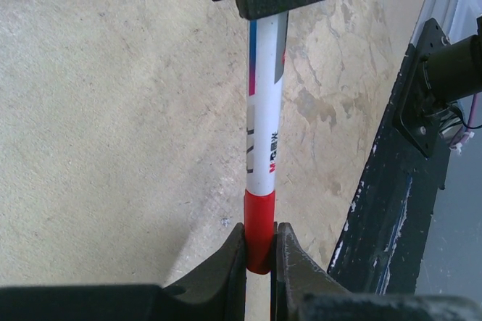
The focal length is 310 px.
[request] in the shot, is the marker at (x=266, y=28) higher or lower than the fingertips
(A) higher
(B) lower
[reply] A
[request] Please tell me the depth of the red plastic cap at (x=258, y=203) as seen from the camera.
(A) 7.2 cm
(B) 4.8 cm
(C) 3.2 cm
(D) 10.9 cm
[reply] D
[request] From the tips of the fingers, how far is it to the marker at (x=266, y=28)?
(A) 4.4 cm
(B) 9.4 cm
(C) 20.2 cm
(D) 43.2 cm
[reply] B
